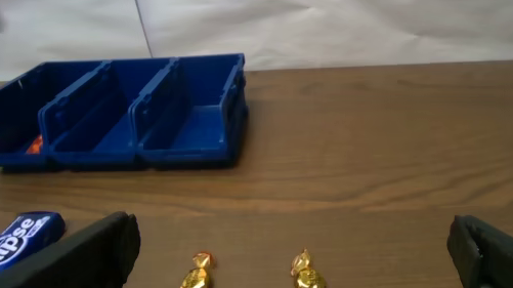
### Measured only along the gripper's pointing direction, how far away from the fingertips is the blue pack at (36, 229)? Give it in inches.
4.9

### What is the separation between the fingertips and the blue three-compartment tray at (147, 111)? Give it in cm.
31.2

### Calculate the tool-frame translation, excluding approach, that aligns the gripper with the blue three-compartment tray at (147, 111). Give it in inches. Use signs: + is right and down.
-6.6, 3.8

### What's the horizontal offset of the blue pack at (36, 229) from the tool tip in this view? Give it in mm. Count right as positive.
-223

